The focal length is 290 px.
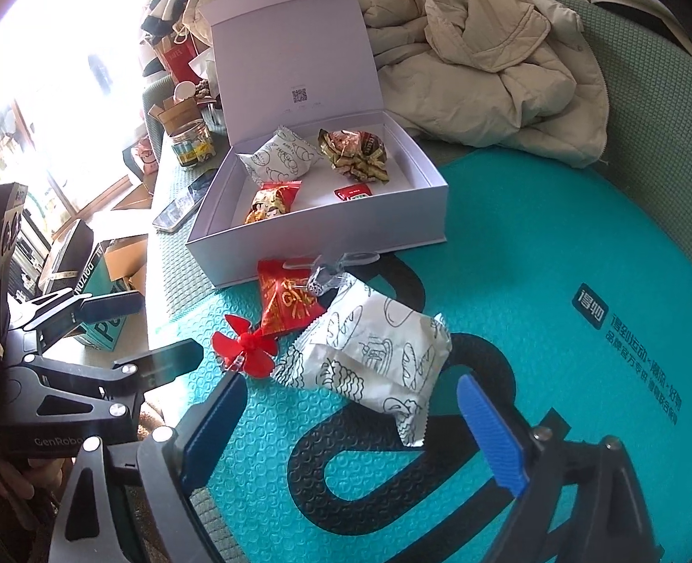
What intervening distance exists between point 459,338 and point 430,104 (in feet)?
1.085

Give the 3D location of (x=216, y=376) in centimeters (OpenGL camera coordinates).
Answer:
(-10.2, -7.3, -19.8)

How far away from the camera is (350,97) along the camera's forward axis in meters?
0.338

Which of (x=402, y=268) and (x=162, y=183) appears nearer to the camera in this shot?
(x=402, y=268)

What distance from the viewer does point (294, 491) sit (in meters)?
0.143

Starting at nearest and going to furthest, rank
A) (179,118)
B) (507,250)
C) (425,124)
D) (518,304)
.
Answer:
(518,304) < (507,250) < (425,124) < (179,118)

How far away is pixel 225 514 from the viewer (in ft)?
0.438

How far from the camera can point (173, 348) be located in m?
0.121

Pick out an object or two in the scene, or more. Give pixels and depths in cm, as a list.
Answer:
- teal mat (562, 232): 24.2 cm
- white printed packet (373, 353): 15.5 cm

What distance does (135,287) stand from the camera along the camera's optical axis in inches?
24.04

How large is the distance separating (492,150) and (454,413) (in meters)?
0.376

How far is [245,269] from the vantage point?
243 millimetres

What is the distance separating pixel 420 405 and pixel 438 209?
0.154m

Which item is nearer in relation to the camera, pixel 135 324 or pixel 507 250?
pixel 507 250

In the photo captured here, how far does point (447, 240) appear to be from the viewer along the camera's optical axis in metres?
0.251

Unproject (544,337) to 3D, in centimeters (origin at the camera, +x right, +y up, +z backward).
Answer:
(15.5, -4.2, -18.1)

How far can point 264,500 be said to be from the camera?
139mm

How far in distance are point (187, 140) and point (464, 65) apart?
18.76 inches
